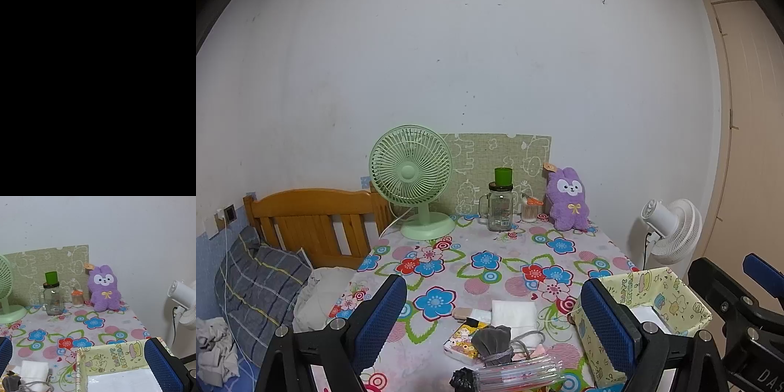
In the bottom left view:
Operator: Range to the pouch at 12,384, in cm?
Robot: 26.0
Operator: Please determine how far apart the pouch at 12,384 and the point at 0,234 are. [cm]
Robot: 69.9
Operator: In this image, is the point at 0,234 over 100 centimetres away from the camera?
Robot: No
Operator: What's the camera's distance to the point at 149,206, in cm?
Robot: 73.9
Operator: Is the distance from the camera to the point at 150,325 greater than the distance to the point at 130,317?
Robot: Yes
